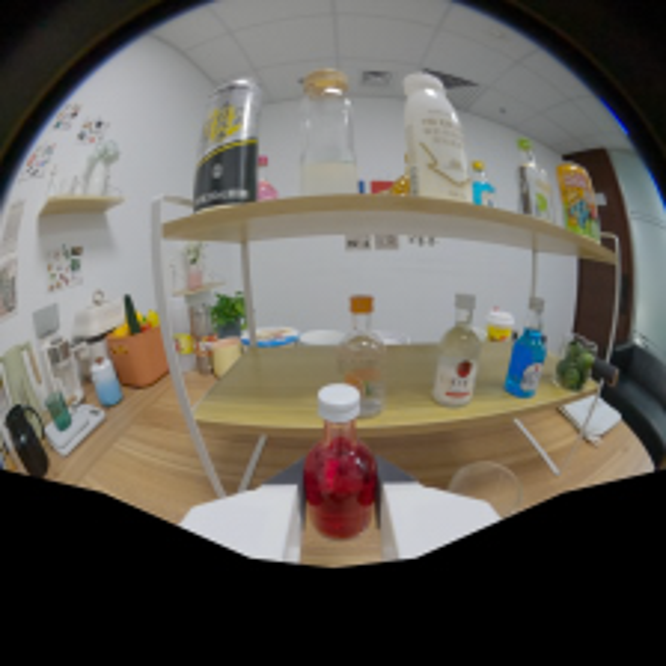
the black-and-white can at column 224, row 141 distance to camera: 144 millimetres
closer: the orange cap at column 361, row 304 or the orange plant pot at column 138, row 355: the orange cap
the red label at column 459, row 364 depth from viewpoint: 195 millimetres
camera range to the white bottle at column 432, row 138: 142 millimetres
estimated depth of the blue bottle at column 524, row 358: 197 millimetres
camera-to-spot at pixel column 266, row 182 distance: 267 millimetres
